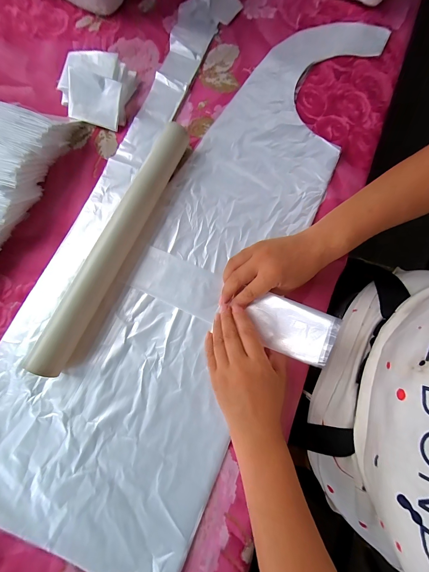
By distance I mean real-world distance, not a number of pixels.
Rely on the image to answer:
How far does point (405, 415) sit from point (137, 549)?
0.992ft

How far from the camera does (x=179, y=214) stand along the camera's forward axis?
342 mm

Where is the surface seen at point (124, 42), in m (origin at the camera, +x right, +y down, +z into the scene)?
(-0.148, -0.401, 0.399)

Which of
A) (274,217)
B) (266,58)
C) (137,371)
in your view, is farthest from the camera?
(266,58)

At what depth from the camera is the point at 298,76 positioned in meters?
0.388

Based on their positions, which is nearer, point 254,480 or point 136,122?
point 254,480

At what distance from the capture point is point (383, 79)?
393 millimetres

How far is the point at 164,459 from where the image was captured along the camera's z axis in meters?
0.281

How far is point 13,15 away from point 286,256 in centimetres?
62.5

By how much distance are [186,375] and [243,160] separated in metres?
0.311

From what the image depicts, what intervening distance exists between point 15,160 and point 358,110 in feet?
1.633

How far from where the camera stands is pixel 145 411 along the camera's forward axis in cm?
29.0

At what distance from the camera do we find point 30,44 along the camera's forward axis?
0.407 meters

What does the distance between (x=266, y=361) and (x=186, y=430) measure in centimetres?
13.1

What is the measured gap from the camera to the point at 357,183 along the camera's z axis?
0.351m

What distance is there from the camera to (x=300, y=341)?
26.0cm

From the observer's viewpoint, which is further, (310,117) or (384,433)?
(310,117)

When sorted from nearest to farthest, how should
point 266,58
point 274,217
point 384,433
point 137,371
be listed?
point 384,433 → point 137,371 → point 274,217 → point 266,58

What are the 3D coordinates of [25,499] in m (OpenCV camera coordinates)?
(-0.211, 0.239, 0.270)

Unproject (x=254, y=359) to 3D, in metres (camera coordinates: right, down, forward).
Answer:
(0.041, 0.075, 0.249)

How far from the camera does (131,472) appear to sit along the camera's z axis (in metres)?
0.277

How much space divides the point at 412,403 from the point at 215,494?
228 mm

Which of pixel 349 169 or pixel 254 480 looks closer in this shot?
pixel 254 480
